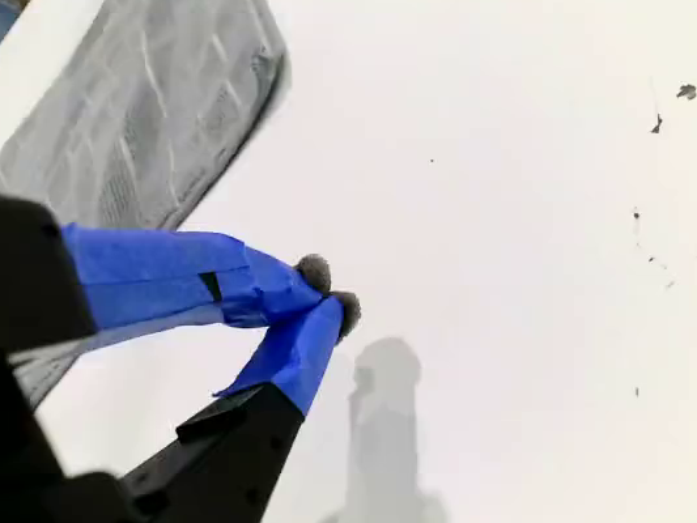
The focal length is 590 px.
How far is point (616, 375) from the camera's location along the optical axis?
0.372ft

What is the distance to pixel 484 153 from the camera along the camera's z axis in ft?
0.508

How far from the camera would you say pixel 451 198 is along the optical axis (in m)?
0.159

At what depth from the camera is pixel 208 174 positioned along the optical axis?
0.869ft

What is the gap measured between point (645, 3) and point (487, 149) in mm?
49

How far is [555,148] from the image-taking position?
139 millimetres

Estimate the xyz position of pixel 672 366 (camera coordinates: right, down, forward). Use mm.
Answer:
(60, 19, 107)

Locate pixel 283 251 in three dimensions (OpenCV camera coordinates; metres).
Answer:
(-0.023, -0.003, 0.208)

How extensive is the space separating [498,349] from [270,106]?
159 mm

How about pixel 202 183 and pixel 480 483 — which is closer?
pixel 480 483

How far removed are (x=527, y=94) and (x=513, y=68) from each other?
1.1cm

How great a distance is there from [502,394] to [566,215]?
1.68 inches

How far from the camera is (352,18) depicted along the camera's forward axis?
0.733ft

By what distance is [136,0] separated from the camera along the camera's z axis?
0.434m

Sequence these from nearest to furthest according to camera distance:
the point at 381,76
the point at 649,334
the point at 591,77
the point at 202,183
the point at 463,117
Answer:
the point at 649,334, the point at 591,77, the point at 463,117, the point at 381,76, the point at 202,183

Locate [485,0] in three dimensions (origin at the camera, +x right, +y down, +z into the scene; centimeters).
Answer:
(4.1, -7.8, 17.3)

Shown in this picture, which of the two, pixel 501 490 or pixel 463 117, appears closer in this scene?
pixel 501 490

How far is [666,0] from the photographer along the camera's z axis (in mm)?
129

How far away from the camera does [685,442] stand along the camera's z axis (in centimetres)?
10.2

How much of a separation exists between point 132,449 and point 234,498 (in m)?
0.177

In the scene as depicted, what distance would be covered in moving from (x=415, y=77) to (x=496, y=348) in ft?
0.309

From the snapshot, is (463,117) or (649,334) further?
(463,117)

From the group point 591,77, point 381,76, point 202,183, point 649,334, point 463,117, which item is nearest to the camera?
point 649,334
